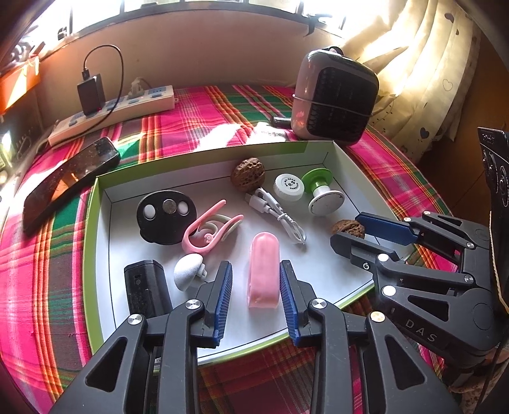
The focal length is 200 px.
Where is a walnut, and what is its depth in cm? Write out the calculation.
Position in the image: (248, 175)
Edge pixels: (235, 186), (262, 165)
Size in pixels = √((262 − 235)² + (186 − 165)²) = 34 px
Physical size ≈ 3.0 cm
Depth = focal length × physical size ÷ size in pixels = 200 × 3.0 ÷ 34 = 17.6 cm
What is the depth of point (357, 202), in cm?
18.8
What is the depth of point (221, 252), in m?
0.143
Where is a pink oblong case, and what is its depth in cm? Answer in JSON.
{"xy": [264, 253], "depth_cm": 12.0}
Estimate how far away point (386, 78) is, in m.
0.388
